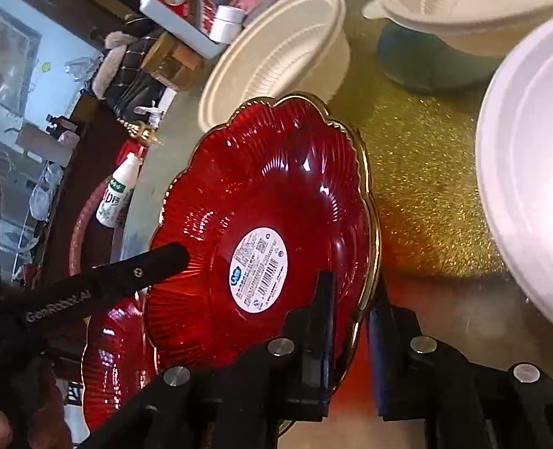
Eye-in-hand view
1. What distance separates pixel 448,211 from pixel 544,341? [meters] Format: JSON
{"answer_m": 0.082}
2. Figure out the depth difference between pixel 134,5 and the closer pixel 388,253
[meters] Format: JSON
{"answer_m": 1.222}
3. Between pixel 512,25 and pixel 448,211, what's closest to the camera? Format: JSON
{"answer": "pixel 512,25"}
